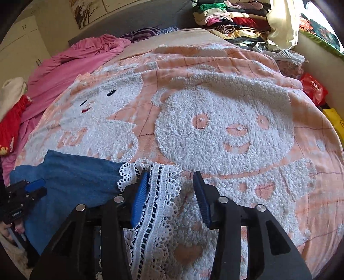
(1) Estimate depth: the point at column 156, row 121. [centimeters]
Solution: 18
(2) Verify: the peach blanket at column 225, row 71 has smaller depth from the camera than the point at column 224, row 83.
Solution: no
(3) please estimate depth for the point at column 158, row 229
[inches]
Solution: 4
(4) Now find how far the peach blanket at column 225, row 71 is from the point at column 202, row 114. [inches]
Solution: 6
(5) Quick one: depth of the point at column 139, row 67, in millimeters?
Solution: 343
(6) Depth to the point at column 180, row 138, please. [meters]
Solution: 0.15
